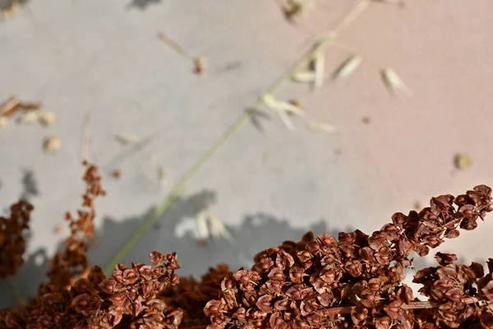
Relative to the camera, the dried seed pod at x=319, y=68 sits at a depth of 265 mm.
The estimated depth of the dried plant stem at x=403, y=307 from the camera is 176 mm.
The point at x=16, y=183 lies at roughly 271 mm from the camera.
